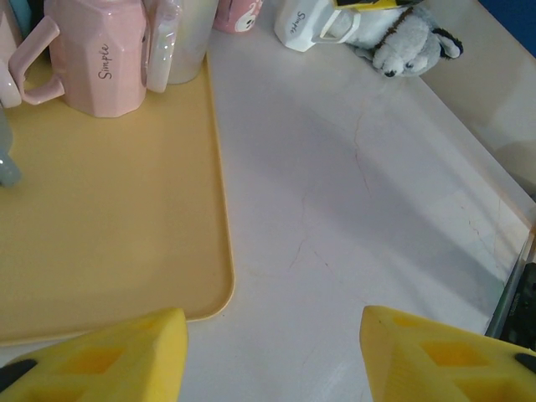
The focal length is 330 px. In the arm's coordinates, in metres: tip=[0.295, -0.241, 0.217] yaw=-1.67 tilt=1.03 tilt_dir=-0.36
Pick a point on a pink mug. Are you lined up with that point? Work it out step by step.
Pink mug: at (95, 37)
Where the gripper would land if it went straight down: (173, 366)
Error right in the picture: about -0.102 m
Error up in the picture: about 0.217 m
Picture right, in the arm's axes = (cos(yaw), sin(yaw)) = (cos(-1.67), sin(-1.67)) = (-0.099, -0.995)
Picture up, in the arm's axes = (-sin(yaw), cos(yaw)) = (0.995, -0.099)
Move = error right * picture right + error up * picture up = -0.102 * (-0.099, -0.995) + 0.217 * (0.995, -0.099) = (0.226, 0.080) m
Goal = tip + move = (0.295, -0.241) + (0.226, 0.080) = (0.521, -0.161) m
Distance to move = sqrt(0.226^2 + 0.080^2) = 0.240 m
Lined up (within 0.02 m)? 0.240 >= 0.02, so no
